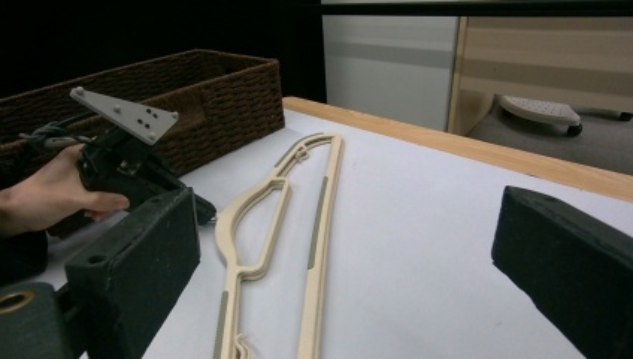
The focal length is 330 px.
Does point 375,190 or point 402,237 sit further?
point 375,190

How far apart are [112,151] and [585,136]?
6.448ft

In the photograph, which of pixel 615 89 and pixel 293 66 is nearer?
pixel 615 89

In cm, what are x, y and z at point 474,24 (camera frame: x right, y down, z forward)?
(63.6, -62.1, 129.7)

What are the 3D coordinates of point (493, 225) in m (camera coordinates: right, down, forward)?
(0.183, 0.047, 0.332)

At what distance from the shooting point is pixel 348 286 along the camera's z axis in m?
0.29

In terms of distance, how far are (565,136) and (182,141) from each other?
1811 millimetres

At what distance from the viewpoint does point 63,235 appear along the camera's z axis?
0.39m

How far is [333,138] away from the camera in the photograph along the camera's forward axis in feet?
1.70

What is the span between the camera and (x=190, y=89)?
43.9 cm

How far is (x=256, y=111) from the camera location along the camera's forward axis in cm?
53.2

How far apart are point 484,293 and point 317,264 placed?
0.476ft

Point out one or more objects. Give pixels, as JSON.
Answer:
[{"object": "hanger", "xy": [318, 208]}]

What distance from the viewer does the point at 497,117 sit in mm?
1825

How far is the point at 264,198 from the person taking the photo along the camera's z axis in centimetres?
41.7

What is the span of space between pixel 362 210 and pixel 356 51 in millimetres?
1413

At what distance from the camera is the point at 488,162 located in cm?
46.1
